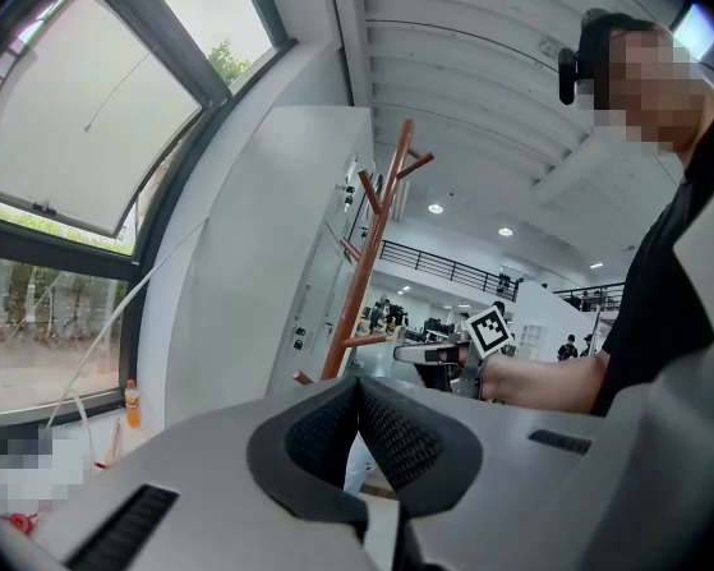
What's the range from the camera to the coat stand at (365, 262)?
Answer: about 40.7 centimetres
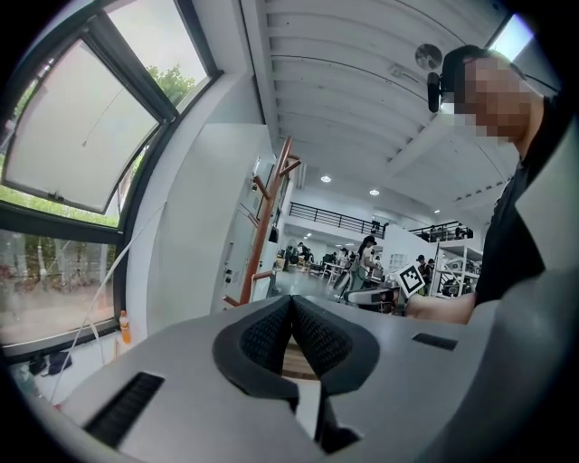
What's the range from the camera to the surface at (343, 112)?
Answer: about 135.5 centimetres
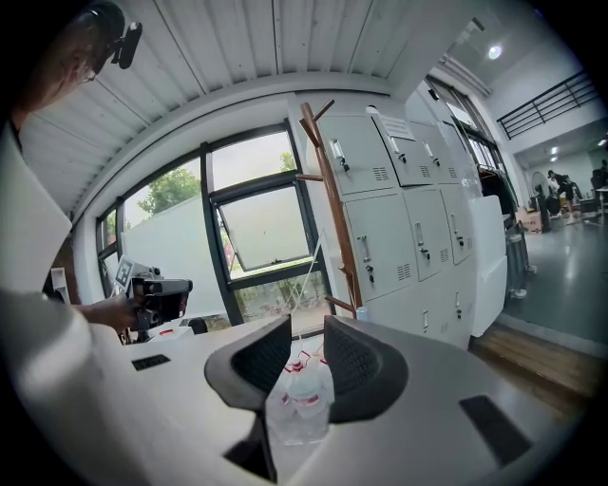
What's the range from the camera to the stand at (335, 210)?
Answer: about 39.5 centimetres
